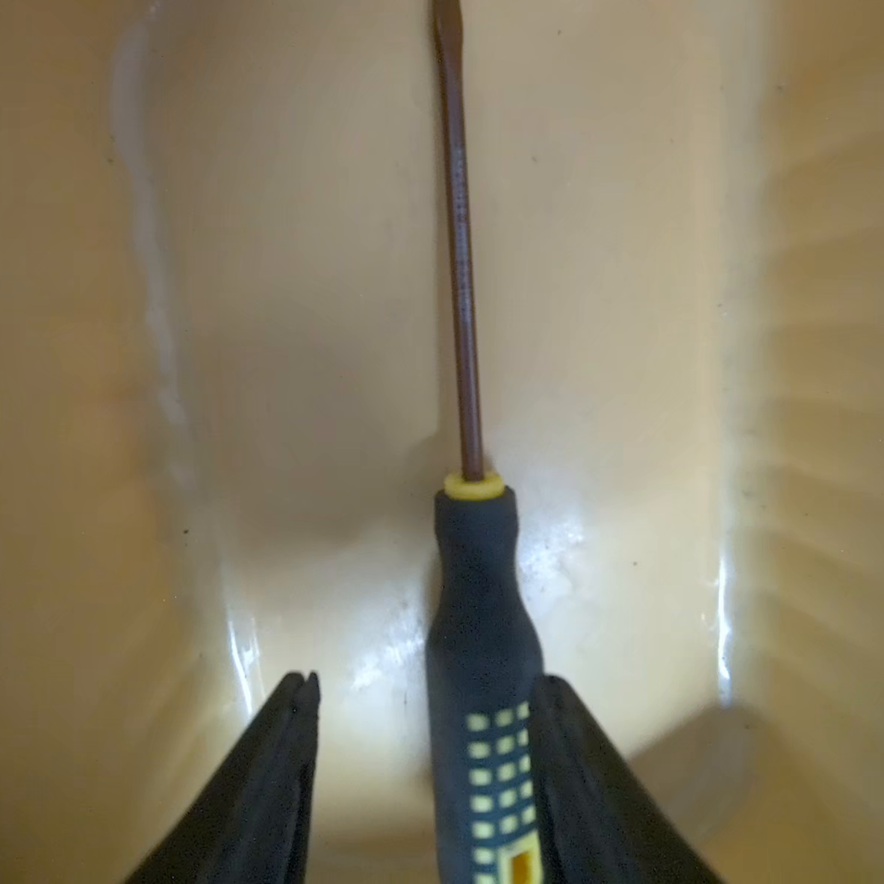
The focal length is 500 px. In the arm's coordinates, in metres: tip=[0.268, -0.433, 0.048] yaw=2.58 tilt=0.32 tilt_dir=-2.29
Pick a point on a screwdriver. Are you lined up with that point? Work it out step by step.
Screwdriver: at (484, 649)
Going straight down, the gripper lands at: (418, 617)
Gap right in the image ≈ 0.015 m
Gap up in the image ≈ -0.003 m
Image right, in the arm's axes = (cos(yaw), sin(yaw)) = (cos(2.58), sin(2.58)) = (-0.846, 0.533)
Image up, in the arm's axes = (-sin(yaw), cos(yaw)) = (-0.533, -0.846)
Move = gap right × image right + gap up × image up = 0.015 × (-0.846, 0.533) + (-0.003) × (-0.533, -0.846) = (-0.011, 0.011) m
Goal = tip + move = (0.268, -0.433) + (-0.011, 0.011) = (0.257, -0.422) m
Distance to move = √((-0.011)² + 0.011²) = 0.016 m
Lined up (within 0.02 m)? 0.016 < 0.02, so yes
